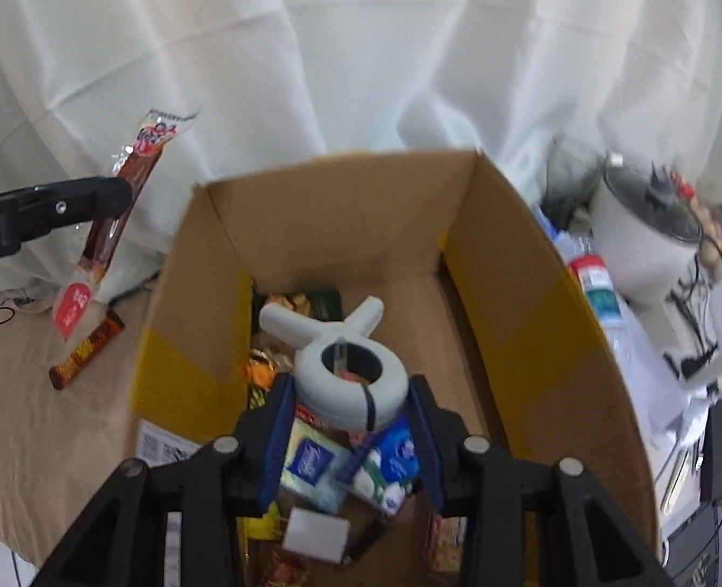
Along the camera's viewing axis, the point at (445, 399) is 282mm out.
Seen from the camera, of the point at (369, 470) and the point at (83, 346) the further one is the point at (83, 346).
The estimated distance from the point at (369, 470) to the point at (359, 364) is 121mm.
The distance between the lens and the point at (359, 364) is 124mm.
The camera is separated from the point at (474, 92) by 289mm.
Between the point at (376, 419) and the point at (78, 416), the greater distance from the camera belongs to the point at (78, 416).
